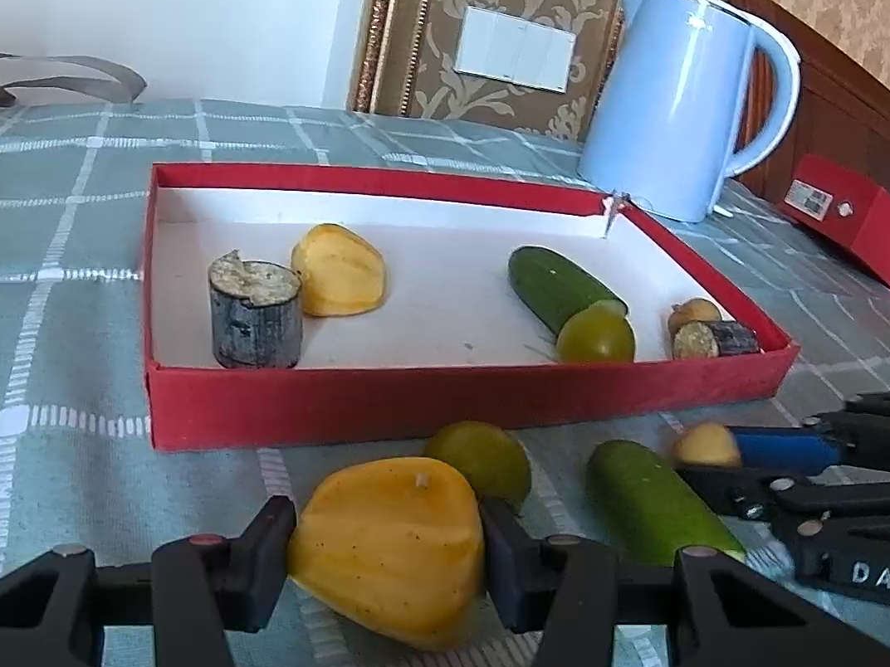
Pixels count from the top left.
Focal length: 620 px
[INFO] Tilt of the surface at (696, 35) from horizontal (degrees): 87
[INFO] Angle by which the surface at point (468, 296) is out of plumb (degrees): 89
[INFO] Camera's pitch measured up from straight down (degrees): 60
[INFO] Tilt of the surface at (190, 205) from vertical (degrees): 18
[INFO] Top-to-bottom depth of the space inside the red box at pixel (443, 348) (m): 0.030
